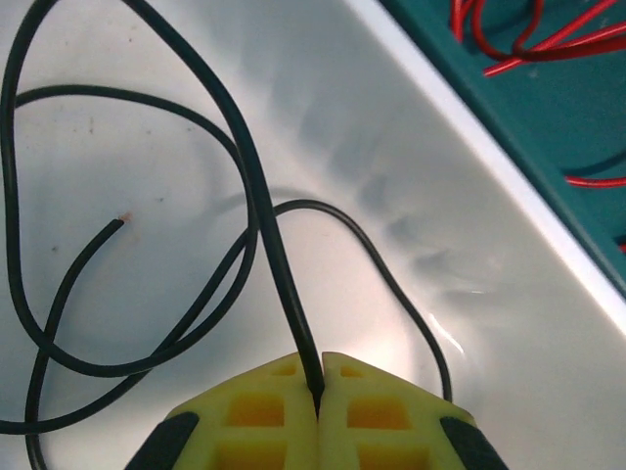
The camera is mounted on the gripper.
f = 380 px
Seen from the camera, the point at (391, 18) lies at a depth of 0.08 m.
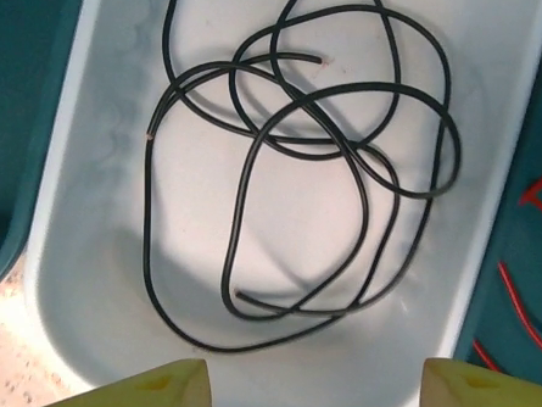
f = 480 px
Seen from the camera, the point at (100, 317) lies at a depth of 0.20 m.
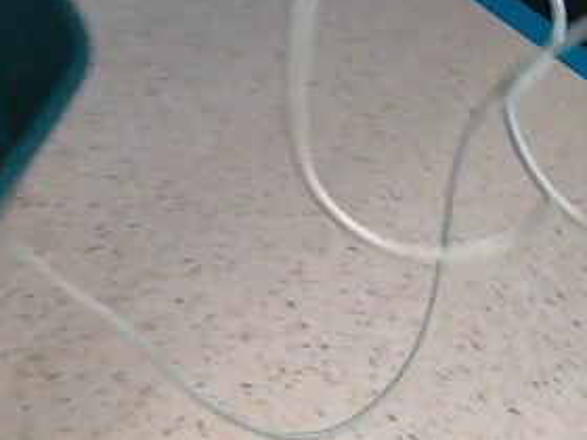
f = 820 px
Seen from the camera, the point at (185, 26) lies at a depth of 0.42 m.
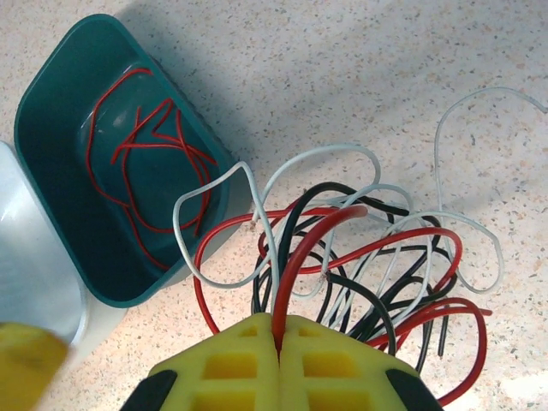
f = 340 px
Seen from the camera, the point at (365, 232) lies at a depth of 0.26 m.
